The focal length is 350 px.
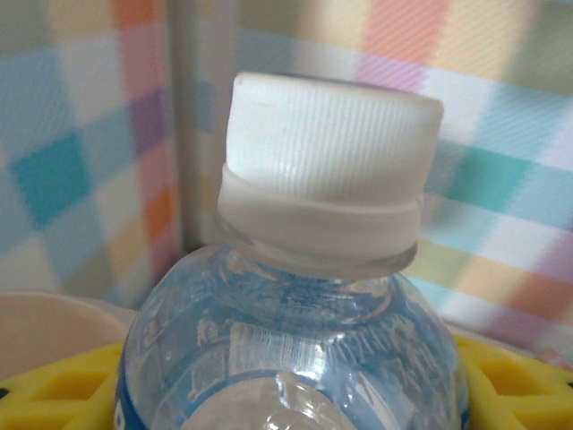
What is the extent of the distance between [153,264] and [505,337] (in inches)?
26.42

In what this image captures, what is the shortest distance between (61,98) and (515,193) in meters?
0.58

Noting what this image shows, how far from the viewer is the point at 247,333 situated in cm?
6.1

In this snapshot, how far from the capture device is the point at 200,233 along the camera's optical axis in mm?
748

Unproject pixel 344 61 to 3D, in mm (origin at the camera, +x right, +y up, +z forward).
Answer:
(84, 208, 471)

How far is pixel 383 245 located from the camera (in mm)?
59

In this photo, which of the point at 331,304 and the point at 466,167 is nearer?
the point at 331,304

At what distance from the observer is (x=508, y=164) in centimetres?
47.9

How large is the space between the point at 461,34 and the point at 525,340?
1.803ft

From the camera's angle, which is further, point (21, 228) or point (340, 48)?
point (340, 48)

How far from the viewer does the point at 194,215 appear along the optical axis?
2.339ft

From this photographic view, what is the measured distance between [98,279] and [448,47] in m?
0.56

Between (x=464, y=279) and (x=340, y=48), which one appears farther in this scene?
(x=464, y=279)

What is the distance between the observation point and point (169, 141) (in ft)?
1.92

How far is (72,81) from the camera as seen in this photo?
0.37 m

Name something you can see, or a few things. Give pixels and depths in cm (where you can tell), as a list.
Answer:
- clear blue-labelled bottle [295,332]
- ribbed white cap [331,152]: 5.5 cm

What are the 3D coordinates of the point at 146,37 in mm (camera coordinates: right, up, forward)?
(-176, 233, 454)

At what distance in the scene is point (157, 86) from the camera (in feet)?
1.67
